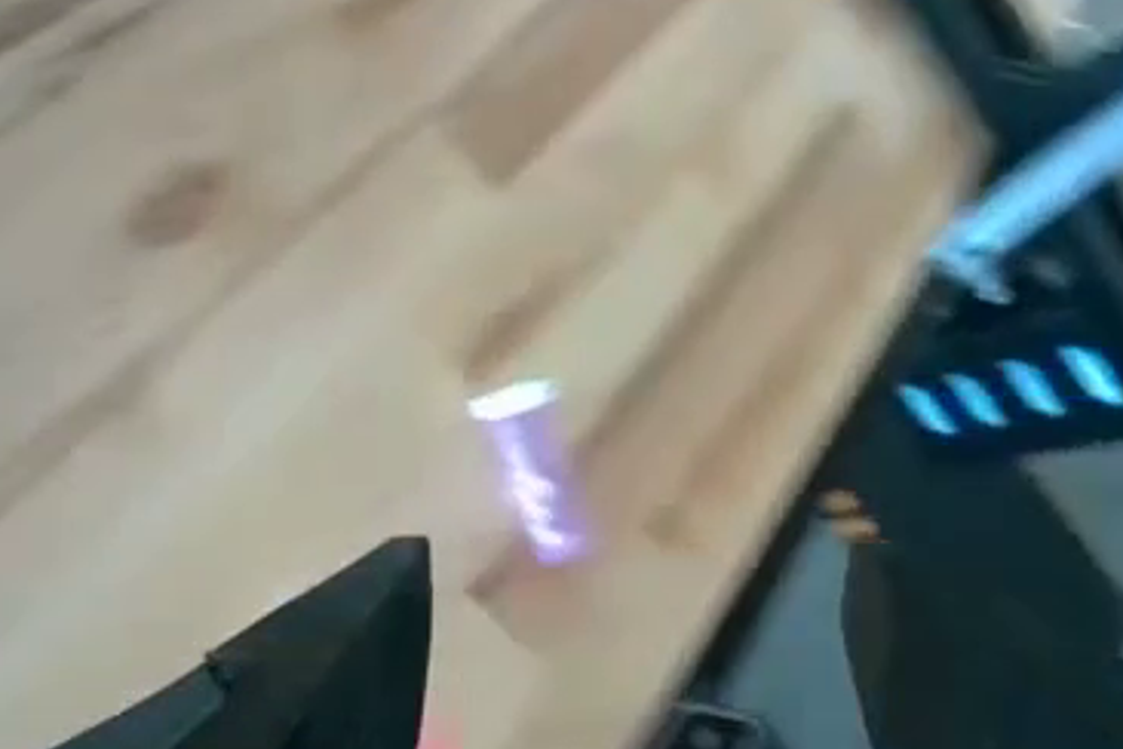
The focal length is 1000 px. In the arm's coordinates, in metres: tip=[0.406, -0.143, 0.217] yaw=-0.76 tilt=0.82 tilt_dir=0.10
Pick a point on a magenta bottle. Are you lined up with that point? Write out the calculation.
Magenta bottle: pixel (535, 471)
Where the gripper would land, going straight down: (161, 632)
Gap right in the picture ≈ 0.127 m
Gap up in the picture ≈ 0.060 m
Picture right, in the arm's axes = (cos(yaw), sin(yaw)) = (cos(-0.76), sin(-0.76)) = (0.725, -0.689)
Picture up, in the arm's axes = (-sin(yaw), cos(yaw)) = (0.689, 0.725)
Move = gap right × picture right + gap up × picture up = 0.127 × (0.725, -0.689) + 0.060 × (0.689, 0.725) = (0.133, -0.044) m
Goal = tip + move = (0.406, -0.143) + (0.133, -0.044) = (0.539, -0.187) m
Distance to move = √(0.133² + (-0.044)²) = 0.140 m
Lined up (within 0.02 m)? 0.140 ≥ 0.02, so no
